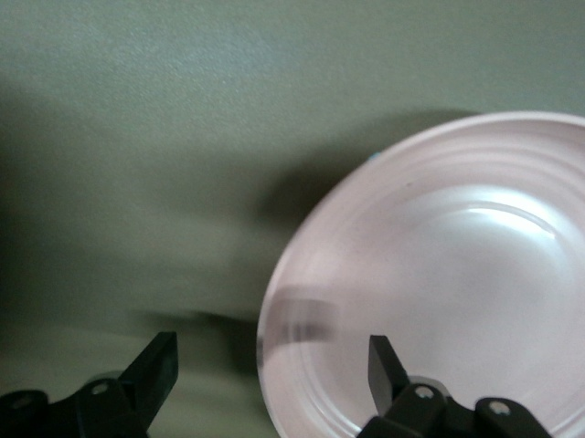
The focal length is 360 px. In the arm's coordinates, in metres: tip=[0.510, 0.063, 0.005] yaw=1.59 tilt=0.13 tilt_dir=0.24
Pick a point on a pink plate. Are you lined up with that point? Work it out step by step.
Pink plate: at (439, 292)
Where the gripper would land: (273, 356)
Error right in the picture ≈ 0.081 m
Error up in the picture ≈ 0.025 m
Picture right, in the arm's axes = (cos(yaw), sin(yaw)) = (cos(1.59), sin(1.59)) = (-0.019, 1.000)
Picture up, in the arm's axes = (-sin(yaw), cos(yaw)) = (-1.000, -0.019)
Move = error right × picture right + error up × picture up = 0.081 × (-0.019, 1.000) + 0.025 × (-1.000, -0.019) = (-0.027, 0.081) m
Target = tip + move = (0.510, 0.063) + (-0.027, 0.081) = (0.483, 0.144) m
Distance to move = √((-0.027)² + 0.081²) = 0.085 m
Lined up (within 0.02 m)? 0.085 ≥ 0.02, so no
